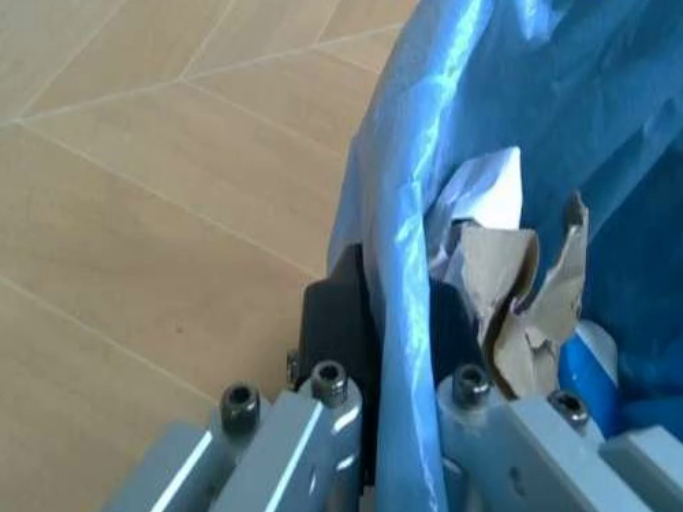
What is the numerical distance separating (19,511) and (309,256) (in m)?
0.32

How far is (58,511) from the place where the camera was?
1.222 feet

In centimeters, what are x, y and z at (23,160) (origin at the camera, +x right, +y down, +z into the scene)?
(-37.8, -8.5, 52.3)

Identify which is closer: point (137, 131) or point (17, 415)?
point (17, 415)

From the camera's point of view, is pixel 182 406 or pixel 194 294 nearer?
pixel 182 406

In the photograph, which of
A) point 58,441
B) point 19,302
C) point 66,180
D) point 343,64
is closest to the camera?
point 58,441

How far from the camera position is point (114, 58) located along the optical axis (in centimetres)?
61.3

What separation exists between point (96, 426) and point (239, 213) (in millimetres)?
225

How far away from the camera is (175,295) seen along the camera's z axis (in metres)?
0.47

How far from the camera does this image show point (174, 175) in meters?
0.54

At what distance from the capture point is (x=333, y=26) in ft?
2.29

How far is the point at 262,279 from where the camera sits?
0.49m

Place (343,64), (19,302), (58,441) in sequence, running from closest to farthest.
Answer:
(58,441) → (19,302) → (343,64)

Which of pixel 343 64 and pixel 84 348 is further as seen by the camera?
pixel 343 64

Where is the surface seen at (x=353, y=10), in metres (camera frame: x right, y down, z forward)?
(0.018, -0.296, 0.720)

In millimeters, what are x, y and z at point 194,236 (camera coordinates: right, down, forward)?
(-168, -16, 505)

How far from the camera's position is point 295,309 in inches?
18.92

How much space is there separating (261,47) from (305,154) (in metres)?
0.17

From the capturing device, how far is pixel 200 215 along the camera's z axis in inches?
20.42

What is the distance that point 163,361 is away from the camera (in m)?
0.44

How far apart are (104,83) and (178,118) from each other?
0.364ft

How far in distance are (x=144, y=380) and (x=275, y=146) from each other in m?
0.27

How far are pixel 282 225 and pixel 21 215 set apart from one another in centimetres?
29.1
